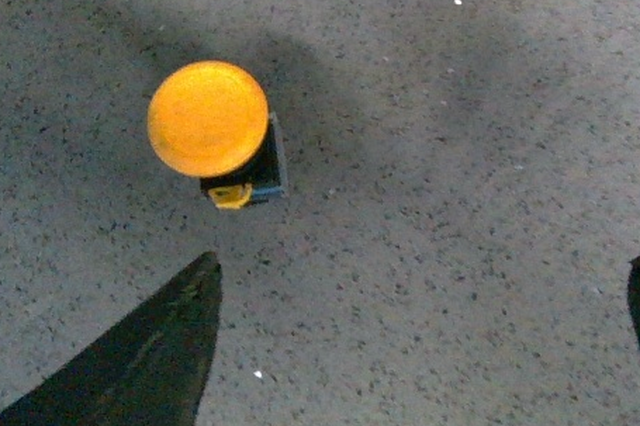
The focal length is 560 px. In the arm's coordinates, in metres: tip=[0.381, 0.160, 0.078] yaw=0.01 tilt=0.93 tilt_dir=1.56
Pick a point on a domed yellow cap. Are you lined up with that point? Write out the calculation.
Domed yellow cap: pixel (208, 107)
Going straight down, the gripper lands at: (390, 333)
Gap right in the image ≈ -0.057 m
Gap up in the image ≈ 0.057 m
Image right, in the arm's axes = (cos(yaw), sin(yaw)) = (cos(0.01), sin(0.01)) = (1.000, 0.010)
Image up, in the arm's axes = (-sin(yaw), cos(yaw)) = (-0.010, 1.000)
Move = gap right · image right + gap up · image up = -0.057 · (1.000, 0.010) + 0.057 · (-0.010, 1.000) = (-0.058, 0.056) m
New position = tip + move = (0.381, 0.160) + (-0.058, 0.056) = (0.323, 0.216) m
Length of the move = √((-0.058)² + 0.056²) = 0.081 m
Lined up (within 0.02 m)? 0.081 ≥ 0.02, so no
